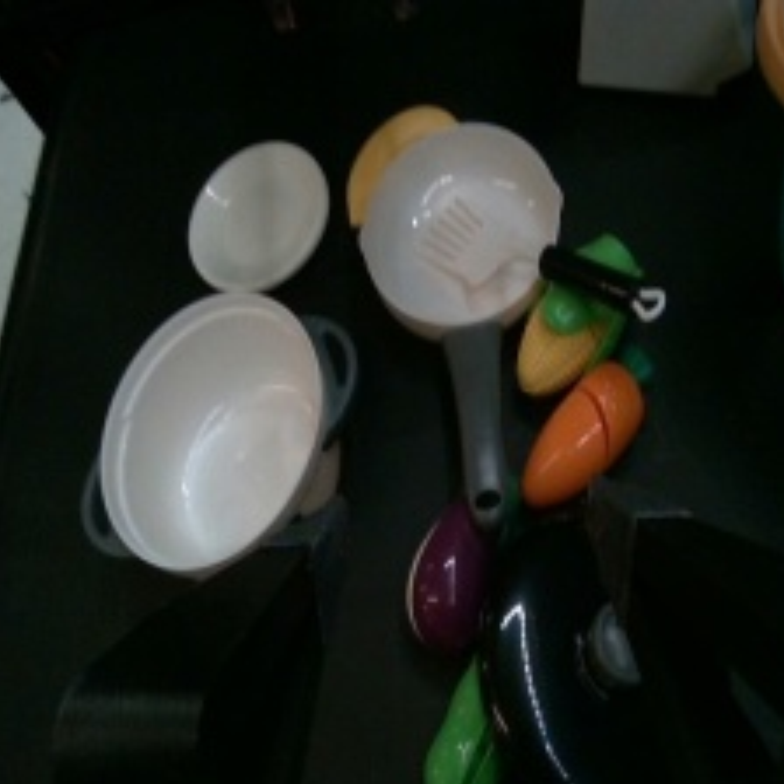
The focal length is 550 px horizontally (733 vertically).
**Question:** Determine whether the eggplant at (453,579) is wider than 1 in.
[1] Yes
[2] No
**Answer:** 1

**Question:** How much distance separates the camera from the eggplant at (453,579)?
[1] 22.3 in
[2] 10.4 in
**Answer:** 2

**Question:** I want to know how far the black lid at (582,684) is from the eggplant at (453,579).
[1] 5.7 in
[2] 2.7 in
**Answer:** 2

